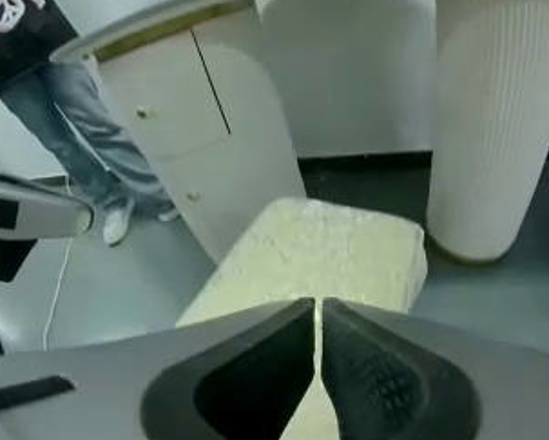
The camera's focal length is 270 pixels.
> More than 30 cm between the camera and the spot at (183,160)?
Yes
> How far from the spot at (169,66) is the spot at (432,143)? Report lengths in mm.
929 mm
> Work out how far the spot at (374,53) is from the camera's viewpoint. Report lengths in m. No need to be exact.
0.75 m
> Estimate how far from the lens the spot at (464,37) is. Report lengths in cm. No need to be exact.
34 cm
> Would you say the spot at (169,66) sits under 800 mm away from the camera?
Yes
